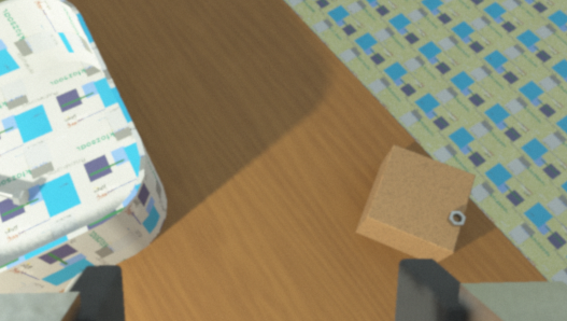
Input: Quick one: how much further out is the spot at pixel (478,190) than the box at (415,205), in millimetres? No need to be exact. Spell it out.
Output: One thousand eighty-eight millimetres
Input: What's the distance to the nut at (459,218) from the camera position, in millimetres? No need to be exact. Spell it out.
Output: Three hundred twenty-five millimetres
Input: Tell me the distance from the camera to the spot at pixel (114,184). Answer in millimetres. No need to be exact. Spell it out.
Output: Three hundred fifty-four millimetres
